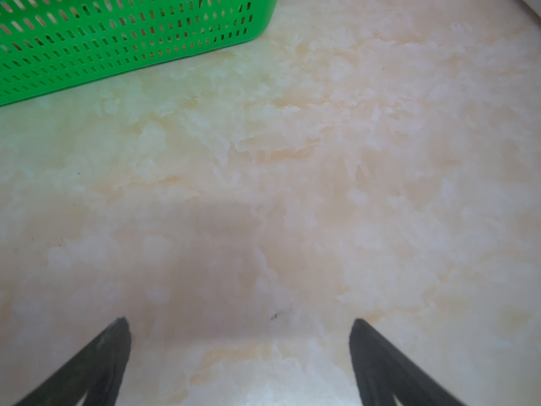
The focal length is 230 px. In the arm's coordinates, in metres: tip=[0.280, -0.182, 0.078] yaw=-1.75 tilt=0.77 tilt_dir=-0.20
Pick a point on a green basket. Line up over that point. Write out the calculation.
Green basket: pixel (79, 52)
Spot straight below the gripper: (233, 310)
Error right in the picture ≈ -0.119 m
Error up in the picture ≈ 0.178 m
Picture right, in the arm's axes = (cos(yaw), sin(yaw)) = (cos(-1.75), sin(-1.75)) = (-0.178, -0.984)
Picture up, in the arm's axes = (-sin(yaw), cos(yaw)) = (0.984, -0.178)
Move = error right × picture right + error up × picture up = -0.119 × (-0.178, -0.984) + 0.178 × (0.984, -0.178) = (0.196, 0.085) m
Goal = tip + move = (0.280, -0.182) + (0.196, 0.085) = (0.476, -0.097) m
Length of the move = √(0.196² + 0.085²) = 0.214 m
Lined up already (within 0.02 m)? 0.214 ≥ 0.02, so no
